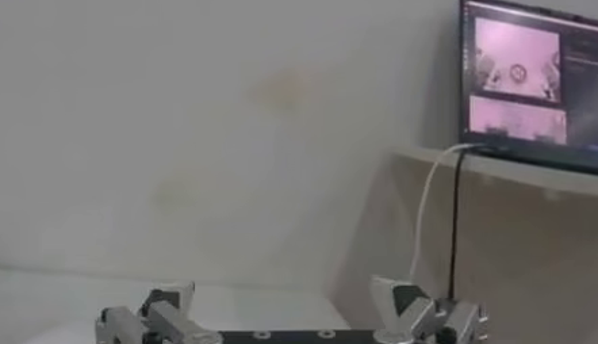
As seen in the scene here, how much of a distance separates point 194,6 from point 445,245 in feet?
1.87

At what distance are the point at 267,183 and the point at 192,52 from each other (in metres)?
0.23

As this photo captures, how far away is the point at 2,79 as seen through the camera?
0.61 metres

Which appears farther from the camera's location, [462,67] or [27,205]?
[462,67]

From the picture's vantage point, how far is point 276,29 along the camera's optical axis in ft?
2.32

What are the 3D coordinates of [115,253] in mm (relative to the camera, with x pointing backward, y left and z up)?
(-671, 287, -128)

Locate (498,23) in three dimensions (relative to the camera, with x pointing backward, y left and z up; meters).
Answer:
(-0.767, -0.326, 0.243)

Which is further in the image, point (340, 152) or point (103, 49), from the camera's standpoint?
point (340, 152)

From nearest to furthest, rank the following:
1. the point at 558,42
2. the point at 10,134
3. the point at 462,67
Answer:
1. the point at 10,134
2. the point at 462,67
3. the point at 558,42

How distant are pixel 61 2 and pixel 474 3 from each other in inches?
25.23

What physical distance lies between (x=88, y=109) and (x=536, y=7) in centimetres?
75.9

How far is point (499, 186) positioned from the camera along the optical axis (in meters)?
0.78

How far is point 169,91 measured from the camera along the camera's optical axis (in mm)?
674

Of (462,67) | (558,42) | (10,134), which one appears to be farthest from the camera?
(558,42)

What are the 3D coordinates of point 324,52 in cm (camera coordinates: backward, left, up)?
(-72.9, -3.8, 19.2)

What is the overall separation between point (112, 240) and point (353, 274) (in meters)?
0.40

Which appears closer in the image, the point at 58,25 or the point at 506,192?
the point at 58,25

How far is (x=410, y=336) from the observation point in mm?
158

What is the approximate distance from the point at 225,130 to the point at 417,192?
34.5 centimetres

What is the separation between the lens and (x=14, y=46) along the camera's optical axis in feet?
1.99

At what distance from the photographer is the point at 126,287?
0.63 metres

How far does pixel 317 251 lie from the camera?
75.3 centimetres

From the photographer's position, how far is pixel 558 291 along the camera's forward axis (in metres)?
0.82
